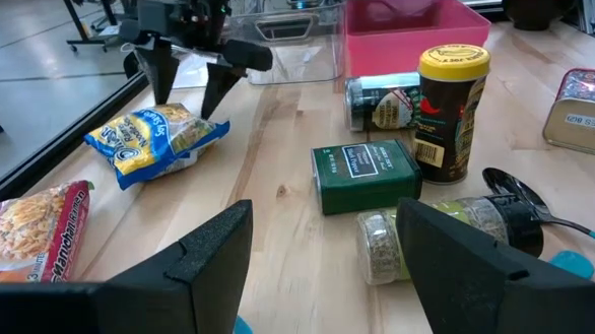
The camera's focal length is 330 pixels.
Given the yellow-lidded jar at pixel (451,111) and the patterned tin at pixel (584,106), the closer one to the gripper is the yellow-lidded jar.
